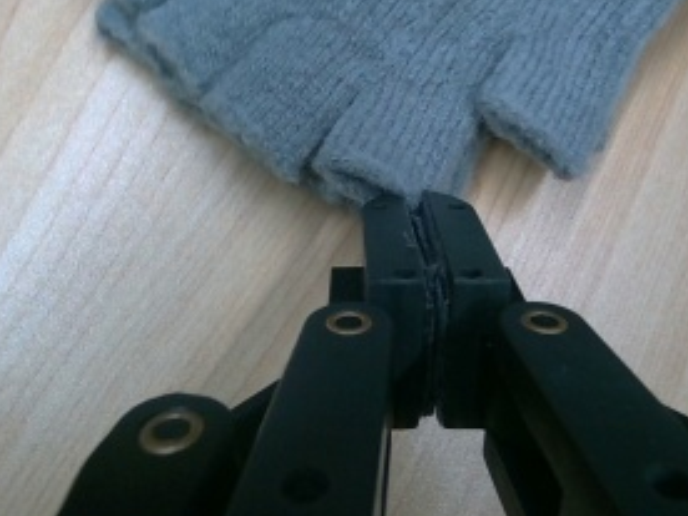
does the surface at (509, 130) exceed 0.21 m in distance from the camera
No.
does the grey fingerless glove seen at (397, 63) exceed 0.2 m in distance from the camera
No.
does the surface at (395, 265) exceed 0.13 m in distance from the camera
No.
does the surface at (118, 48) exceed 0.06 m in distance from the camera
Yes.
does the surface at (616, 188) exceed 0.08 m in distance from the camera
Yes.
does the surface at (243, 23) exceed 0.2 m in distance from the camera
No.
